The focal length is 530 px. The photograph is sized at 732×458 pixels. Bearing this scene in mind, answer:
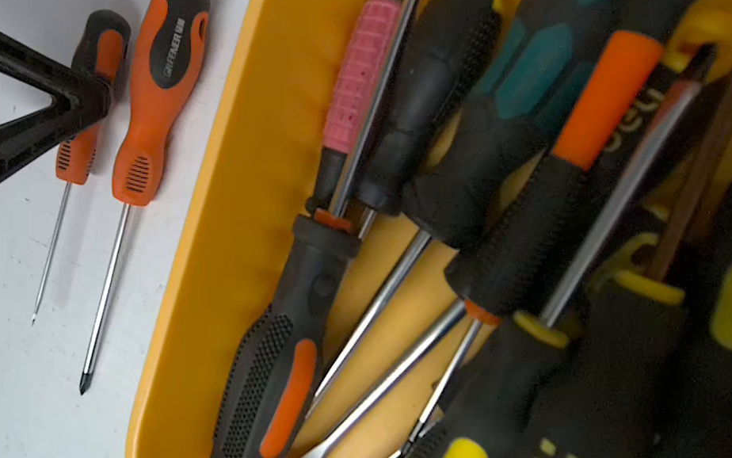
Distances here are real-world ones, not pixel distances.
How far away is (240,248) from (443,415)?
0.265ft

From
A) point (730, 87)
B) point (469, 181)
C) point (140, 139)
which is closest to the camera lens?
point (730, 87)

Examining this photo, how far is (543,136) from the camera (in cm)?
17.4

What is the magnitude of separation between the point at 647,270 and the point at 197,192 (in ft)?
0.40

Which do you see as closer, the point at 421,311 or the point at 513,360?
the point at 513,360

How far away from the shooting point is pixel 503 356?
0.531 feet

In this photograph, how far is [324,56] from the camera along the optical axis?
7.58 inches

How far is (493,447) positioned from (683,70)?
0.10 m

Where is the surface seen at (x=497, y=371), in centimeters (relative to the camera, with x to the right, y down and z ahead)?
(3.4, 3.7, 16.2)

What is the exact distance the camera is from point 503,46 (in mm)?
177

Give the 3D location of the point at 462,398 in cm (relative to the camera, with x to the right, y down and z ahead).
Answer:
(2.6, 4.6, 16.6)

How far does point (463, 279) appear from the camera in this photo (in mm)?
176

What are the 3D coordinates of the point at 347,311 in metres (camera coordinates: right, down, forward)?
(-0.009, 0.029, 0.208)

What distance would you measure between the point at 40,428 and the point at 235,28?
0.728 feet

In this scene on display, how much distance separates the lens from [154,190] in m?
0.23

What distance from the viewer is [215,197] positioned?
16.3cm

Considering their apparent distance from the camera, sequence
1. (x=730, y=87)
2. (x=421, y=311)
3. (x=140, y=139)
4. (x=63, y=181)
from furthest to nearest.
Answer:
(x=63, y=181) → (x=140, y=139) → (x=421, y=311) → (x=730, y=87)

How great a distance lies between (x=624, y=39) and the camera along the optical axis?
153mm

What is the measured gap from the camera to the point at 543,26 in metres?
0.17

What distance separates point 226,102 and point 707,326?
13.2 cm

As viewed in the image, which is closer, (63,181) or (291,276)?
(291,276)

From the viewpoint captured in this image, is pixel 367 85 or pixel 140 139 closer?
pixel 367 85

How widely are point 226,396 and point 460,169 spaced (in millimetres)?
105
